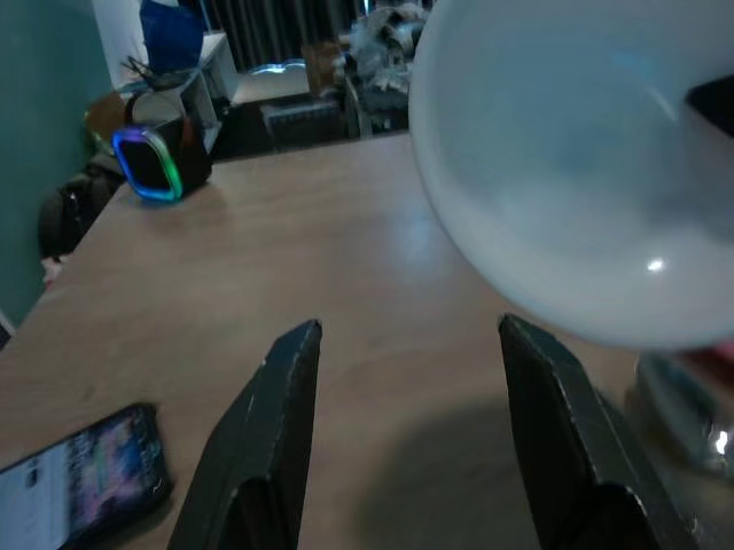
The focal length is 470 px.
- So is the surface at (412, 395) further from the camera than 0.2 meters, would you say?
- yep
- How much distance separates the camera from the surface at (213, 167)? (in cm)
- approx. 62.7 centimeters
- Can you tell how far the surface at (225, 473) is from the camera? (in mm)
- approx. 65 millimeters
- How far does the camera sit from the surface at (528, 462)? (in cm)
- approx. 8.7 centimeters
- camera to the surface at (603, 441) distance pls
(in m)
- approx. 0.069 meters
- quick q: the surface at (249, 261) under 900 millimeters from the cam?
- yep
